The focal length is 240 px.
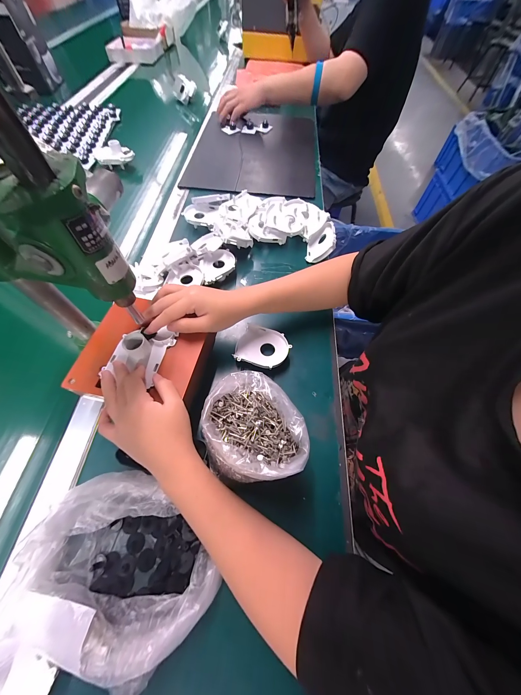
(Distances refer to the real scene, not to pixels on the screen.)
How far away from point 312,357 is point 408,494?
0.746ft

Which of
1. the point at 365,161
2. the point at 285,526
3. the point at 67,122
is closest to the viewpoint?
the point at 285,526

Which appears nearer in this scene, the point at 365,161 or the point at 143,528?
the point at 143,528

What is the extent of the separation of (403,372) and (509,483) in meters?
0.100

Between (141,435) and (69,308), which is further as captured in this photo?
(69,308)

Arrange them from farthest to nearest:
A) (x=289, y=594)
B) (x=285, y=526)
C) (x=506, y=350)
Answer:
(x=285, y=526), (x=289, y=594), (x=506, y=350)

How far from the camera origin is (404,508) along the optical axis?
0.624ft

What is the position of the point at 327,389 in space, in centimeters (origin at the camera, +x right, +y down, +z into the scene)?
(10.5, 6.5, 37.4)

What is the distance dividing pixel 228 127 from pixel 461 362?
36.63 inches

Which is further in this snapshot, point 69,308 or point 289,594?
point 69,308

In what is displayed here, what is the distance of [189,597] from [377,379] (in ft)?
0.934

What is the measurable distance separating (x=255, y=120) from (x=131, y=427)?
103.8cm

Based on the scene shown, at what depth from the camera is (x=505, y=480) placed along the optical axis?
160 mm

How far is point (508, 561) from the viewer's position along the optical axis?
0.139 metres

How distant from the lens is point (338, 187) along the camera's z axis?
0.974 metres

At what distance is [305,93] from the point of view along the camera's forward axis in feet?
2.345

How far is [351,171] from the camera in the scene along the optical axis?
979 millimetres

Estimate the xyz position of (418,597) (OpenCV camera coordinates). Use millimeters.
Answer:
(118, 185, 177)

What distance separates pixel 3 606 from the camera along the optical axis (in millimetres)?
223

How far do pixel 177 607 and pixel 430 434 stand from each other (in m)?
0.287

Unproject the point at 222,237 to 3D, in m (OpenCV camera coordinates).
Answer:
(-0.072, -0.208, 0.453)

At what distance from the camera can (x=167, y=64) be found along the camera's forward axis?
112.0cm

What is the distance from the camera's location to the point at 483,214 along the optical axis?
195mm
